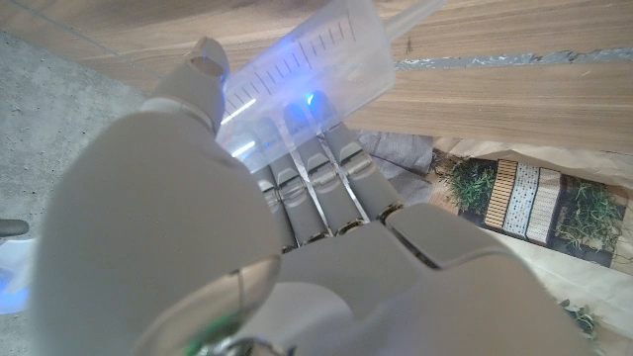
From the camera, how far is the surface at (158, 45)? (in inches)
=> approximately 14.2 inches
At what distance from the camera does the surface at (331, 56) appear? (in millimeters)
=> approximately 98 millimeters
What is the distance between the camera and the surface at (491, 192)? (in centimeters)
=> approximately 41.1 centimeters
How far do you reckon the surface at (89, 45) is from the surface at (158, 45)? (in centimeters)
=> approximately 19.5 centimeters
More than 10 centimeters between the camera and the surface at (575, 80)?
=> yes
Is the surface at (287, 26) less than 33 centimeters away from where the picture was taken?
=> yes
